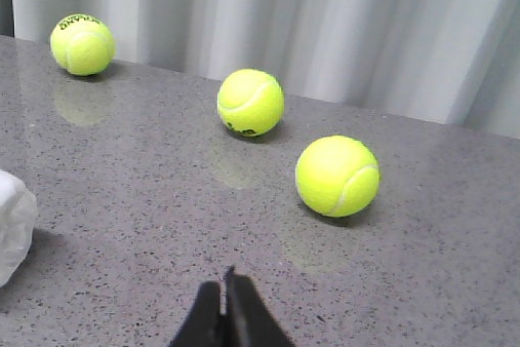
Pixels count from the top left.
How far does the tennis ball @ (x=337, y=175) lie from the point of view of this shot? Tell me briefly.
The depth of the tennis ball @ (x=337, y=175) is 15.4 in.
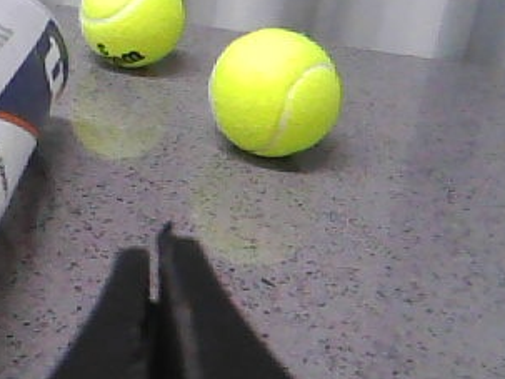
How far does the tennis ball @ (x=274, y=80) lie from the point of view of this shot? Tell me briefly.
The depth of the tennis ball @ (x=274, y=80) is 15.8 in.
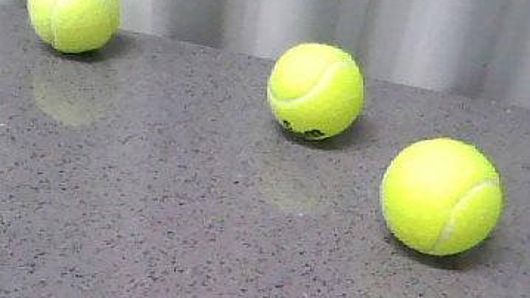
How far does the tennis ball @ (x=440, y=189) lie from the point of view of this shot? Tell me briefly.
The depth of the tennis ball @ (x=440, y=189) is 15.4 in.
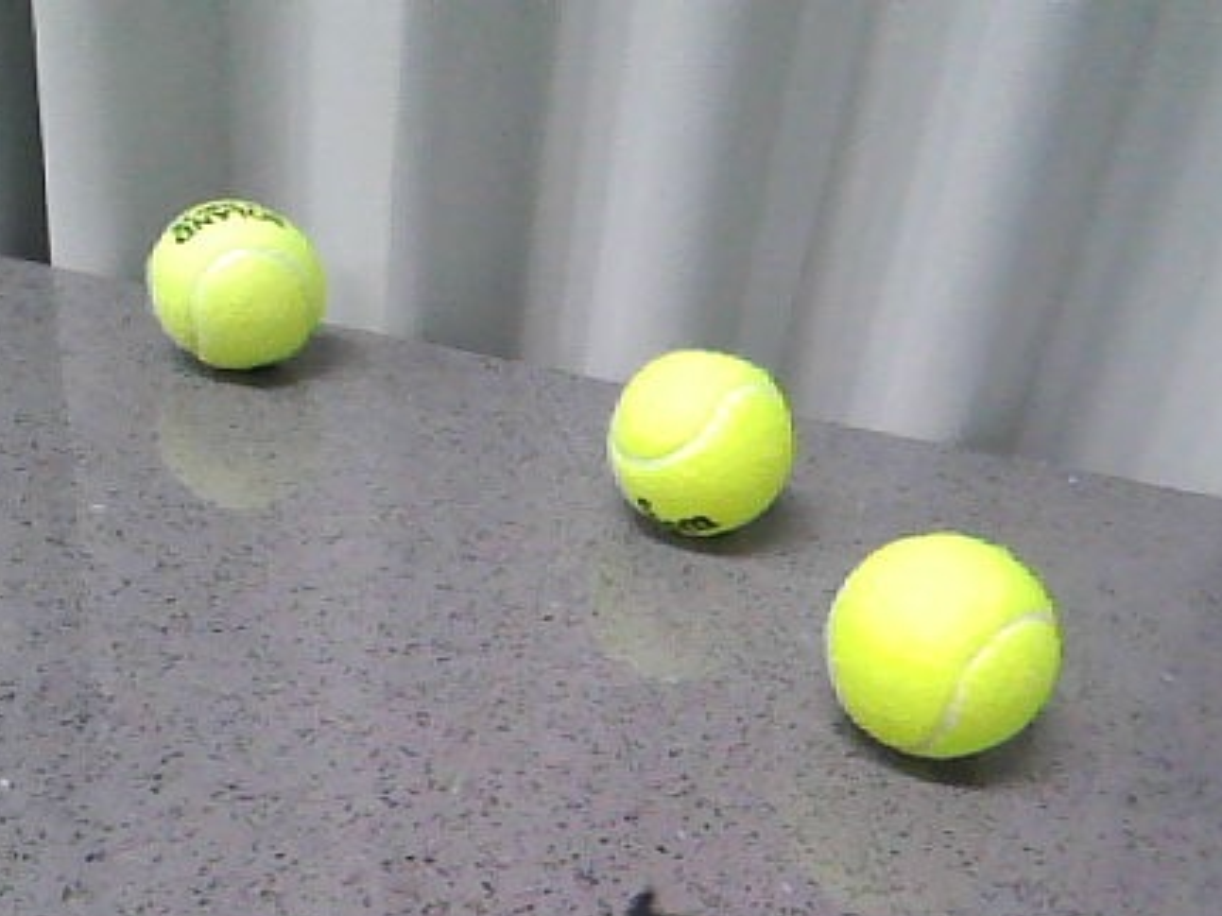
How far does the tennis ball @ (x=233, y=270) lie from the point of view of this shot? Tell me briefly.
The depth of the tennis ball @ (x=233, y=270) is 21.4 in.
